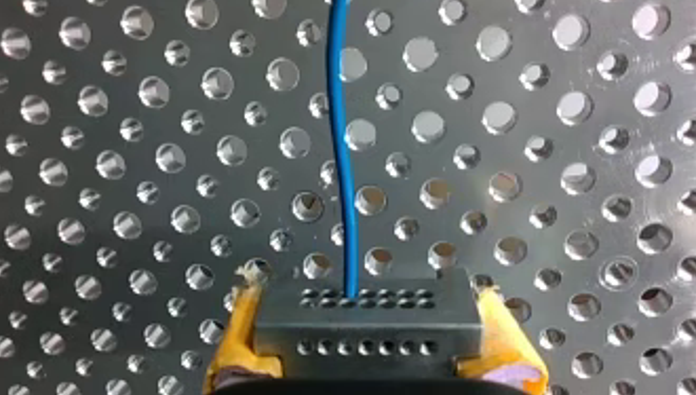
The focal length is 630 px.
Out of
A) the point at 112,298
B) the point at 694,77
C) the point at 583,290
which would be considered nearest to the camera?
the point at 694,77

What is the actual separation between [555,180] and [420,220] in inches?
1.60

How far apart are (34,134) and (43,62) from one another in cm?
2.3

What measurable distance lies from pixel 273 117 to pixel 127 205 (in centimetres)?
5.7

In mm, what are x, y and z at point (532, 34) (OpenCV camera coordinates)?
(50, -44, 173)

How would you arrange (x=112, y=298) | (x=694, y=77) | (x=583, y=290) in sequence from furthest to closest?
(x=112, y=298) → (x=583, y=290) → (x=694, y=77)

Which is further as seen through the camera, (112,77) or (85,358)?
(85,358)

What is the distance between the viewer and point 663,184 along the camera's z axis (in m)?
0.178

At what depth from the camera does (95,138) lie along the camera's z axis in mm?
201

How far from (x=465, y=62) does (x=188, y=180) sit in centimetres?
9.1

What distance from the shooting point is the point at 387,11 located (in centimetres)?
17.7

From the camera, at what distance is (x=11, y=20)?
19.4cm

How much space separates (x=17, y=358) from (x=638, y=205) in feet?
0.705

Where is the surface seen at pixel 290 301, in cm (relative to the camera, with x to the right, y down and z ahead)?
(-1.1, 1.9, 11.8)

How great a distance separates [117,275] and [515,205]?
132mm

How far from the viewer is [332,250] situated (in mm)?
199

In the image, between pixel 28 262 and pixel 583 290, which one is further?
pixel 28 262

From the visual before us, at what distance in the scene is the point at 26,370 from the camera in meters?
0.230

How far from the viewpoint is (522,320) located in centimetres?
19.7

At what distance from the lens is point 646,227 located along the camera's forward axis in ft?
0.599

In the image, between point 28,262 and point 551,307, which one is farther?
point 28,262

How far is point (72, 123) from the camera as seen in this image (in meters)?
0.201

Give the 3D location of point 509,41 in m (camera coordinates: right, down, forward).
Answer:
(0.044, -0.042, 0.174)
